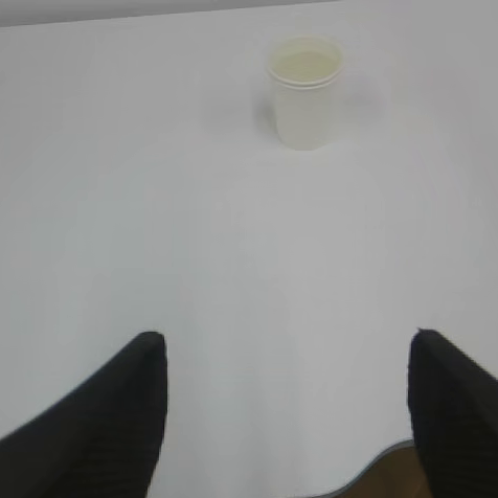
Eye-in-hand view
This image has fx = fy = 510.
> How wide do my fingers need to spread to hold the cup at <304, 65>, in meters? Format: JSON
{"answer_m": 0.049}
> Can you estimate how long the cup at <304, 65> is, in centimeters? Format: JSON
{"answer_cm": 9.7}
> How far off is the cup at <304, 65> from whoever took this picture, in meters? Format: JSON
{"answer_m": 0.452}
